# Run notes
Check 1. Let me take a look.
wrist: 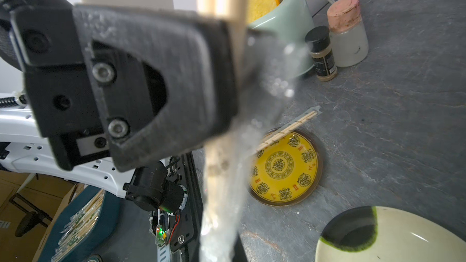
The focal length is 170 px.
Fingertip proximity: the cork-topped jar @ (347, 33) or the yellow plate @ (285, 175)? That's the yellow plate.
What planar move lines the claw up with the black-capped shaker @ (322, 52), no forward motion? Roughly 20.0 cm right and 5.8 cm up.
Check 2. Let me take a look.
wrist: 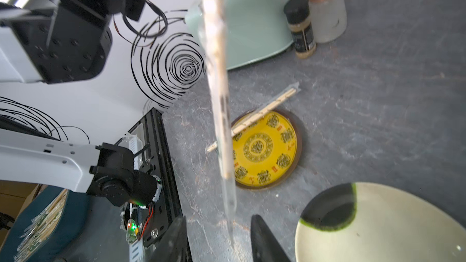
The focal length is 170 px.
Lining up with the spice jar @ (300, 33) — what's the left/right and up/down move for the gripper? I'd say 15.1 cm right and 8.8 cm up.
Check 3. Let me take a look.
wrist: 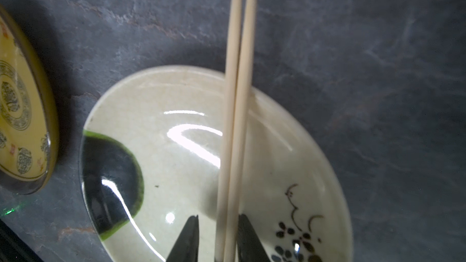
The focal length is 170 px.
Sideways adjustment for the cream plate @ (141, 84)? Best guess: 3.7 cm left.
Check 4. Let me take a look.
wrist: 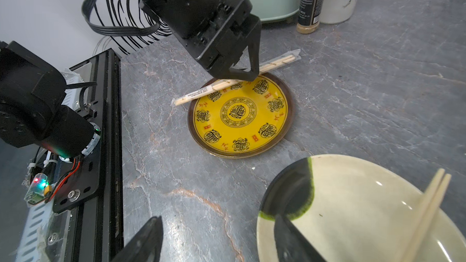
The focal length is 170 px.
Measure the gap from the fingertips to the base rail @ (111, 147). Around 25.8 cm to the base rail @ (111, 147).
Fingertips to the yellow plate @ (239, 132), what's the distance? It's 15.2 cm.
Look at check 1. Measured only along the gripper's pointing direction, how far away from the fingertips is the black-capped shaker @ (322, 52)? The black-capped shaker @ (322, 52) is 29.3 cm ahead.
